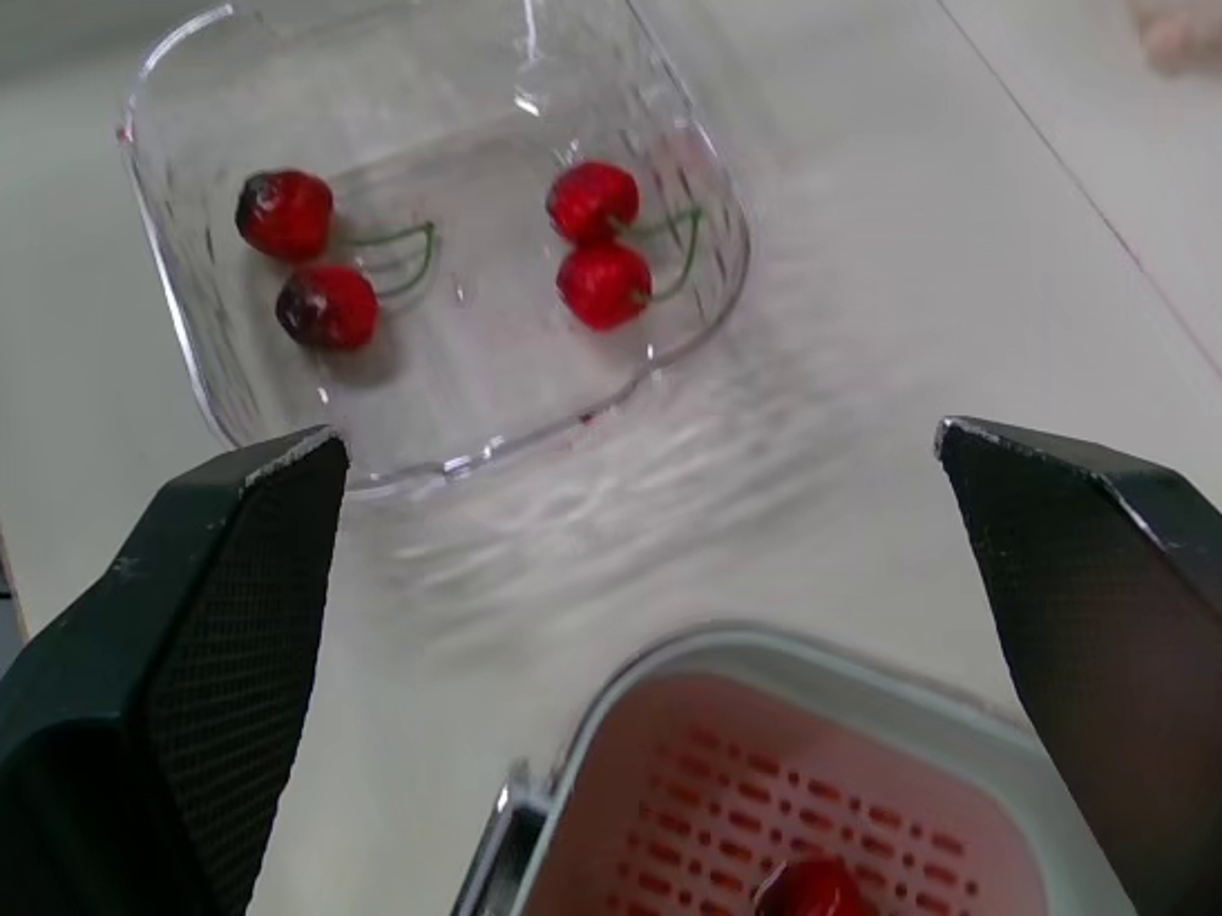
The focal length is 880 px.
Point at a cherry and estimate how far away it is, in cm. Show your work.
Pixel: (287, 206)
Edge pixels: (240, 203), (329, 225)
Apparent size = √((329 − 240)² + (225 − 203)²) = 92 px
True size ≈ 2.9 cm
Distance from the camera = focal length × true size ÷ apparent size = 880 × 2.9 ÷ 92 = 27.7 cm
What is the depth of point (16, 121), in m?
0.322
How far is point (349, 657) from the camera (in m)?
0.261
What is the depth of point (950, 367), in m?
0.295
